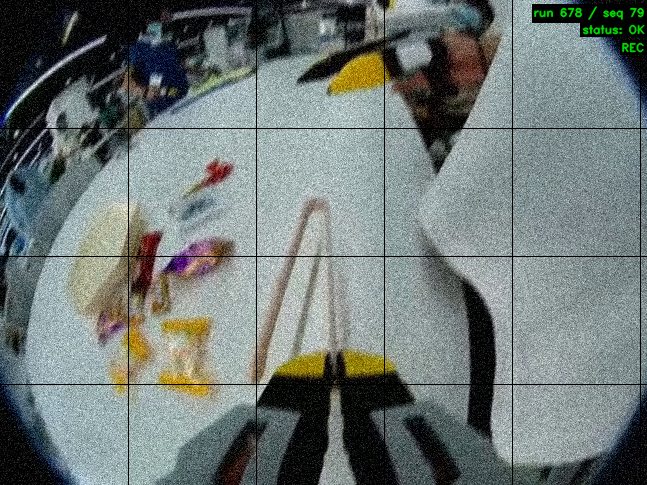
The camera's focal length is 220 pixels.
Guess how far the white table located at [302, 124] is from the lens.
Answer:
36.8 centimetres.
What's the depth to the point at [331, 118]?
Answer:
37.7 centimetres.
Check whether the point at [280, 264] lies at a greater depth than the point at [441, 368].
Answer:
Yes.
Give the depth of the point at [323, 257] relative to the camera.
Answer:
20.0 centimetres.
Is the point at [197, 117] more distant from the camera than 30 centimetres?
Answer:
Yes.
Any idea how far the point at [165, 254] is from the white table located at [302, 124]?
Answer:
31.4 centimetres.
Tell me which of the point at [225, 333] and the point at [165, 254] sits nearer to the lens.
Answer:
The point at [225, 333].
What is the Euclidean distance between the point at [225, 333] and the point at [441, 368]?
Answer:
17.9 centimetres.
